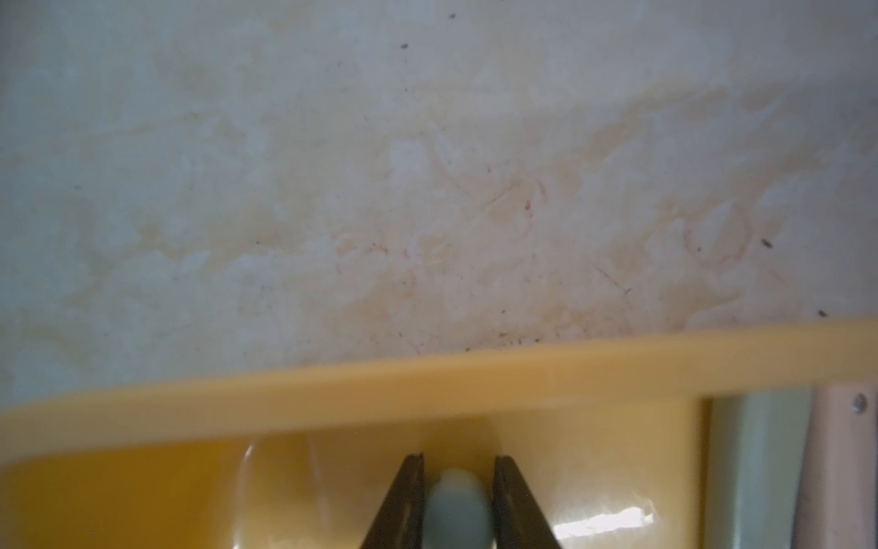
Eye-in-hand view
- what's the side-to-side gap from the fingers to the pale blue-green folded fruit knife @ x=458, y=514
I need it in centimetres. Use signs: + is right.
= 0.4
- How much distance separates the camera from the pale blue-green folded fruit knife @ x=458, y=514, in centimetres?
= 7.9
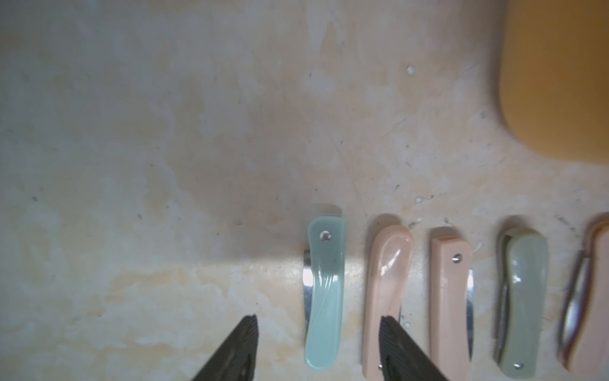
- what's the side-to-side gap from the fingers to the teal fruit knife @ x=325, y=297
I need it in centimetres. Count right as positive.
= 1.0
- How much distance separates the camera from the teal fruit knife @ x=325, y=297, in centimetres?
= 13.1
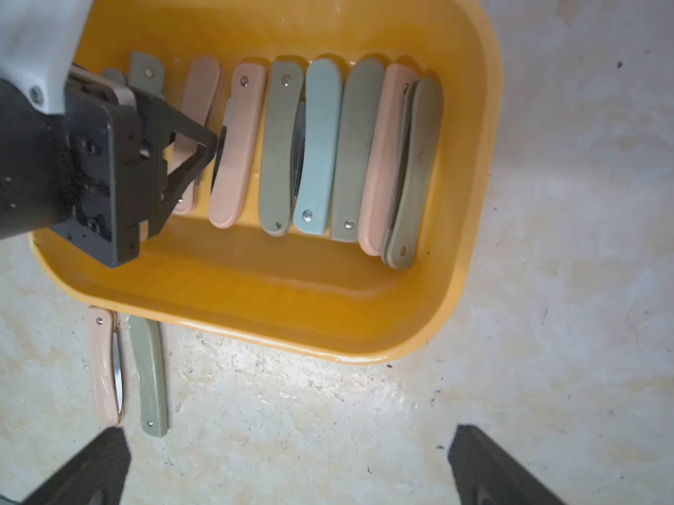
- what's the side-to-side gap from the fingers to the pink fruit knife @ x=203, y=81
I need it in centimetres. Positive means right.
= -6.0
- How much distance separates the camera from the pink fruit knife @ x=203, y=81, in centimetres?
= 21.5
